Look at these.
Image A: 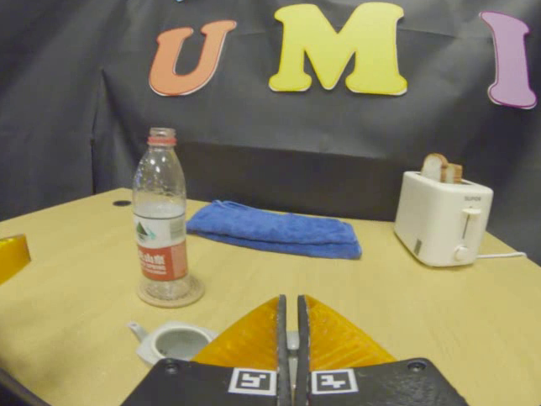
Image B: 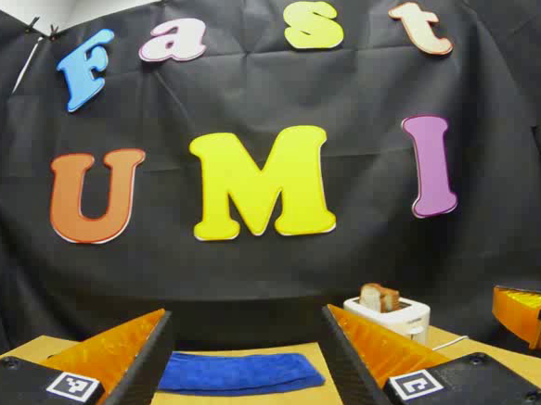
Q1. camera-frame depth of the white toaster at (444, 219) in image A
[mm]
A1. around 377 mm

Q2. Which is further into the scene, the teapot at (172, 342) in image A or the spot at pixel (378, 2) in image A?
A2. the spot at pixel (378, 2) in image A

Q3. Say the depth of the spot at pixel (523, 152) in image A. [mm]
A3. around 420 mm

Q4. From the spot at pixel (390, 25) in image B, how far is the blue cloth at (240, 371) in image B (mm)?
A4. around 1125 mm

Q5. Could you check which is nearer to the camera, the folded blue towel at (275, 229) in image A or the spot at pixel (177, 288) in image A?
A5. the spot at pixel (177, 288) in image A

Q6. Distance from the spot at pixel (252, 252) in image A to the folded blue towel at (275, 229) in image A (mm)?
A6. around 71 mm

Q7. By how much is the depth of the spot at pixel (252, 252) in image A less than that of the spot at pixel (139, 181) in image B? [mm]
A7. 188 mm

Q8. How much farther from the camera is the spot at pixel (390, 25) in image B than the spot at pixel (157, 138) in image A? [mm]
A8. 472 mm

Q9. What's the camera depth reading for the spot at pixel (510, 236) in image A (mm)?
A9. around 488 mm

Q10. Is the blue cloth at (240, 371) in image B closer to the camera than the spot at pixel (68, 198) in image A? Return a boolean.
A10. true

